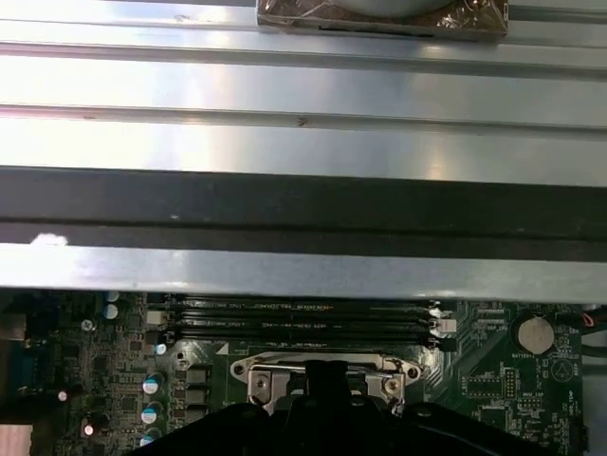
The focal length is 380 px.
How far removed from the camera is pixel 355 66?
240 mm

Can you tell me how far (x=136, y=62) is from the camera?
0.235 m

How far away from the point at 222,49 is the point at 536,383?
26.9cm

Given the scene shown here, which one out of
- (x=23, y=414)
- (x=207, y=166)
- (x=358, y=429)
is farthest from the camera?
(x=207, y=166)

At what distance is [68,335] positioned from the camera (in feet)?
0.656

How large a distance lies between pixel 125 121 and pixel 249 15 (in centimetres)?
10.3

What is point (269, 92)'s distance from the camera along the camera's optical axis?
23.8 cm

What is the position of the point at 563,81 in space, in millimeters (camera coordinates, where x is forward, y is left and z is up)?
(243, -172, 99)

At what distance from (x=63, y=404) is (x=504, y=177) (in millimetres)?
281

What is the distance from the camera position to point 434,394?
20.3 cm

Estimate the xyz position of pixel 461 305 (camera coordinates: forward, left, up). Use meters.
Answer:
(0.206, -0.088, -0.040)

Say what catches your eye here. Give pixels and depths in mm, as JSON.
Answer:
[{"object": "ribbed table", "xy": [303, 90], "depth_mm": 238}]

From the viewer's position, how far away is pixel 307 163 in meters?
0.235

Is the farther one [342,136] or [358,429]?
[342,136]

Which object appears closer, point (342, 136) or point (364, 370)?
point (364, 370)

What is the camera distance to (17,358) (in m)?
0.189

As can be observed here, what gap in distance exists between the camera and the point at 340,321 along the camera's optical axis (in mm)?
203

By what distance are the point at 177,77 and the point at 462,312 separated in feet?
0.723
